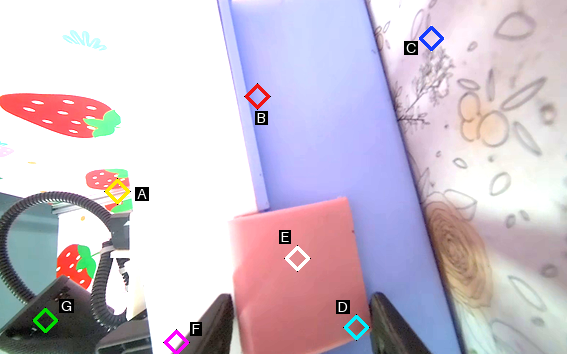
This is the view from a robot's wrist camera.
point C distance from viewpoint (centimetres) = 7.6
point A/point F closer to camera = point F
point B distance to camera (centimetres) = 10.1
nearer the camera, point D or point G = point D
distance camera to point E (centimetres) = 8.9
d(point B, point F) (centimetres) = 9.8
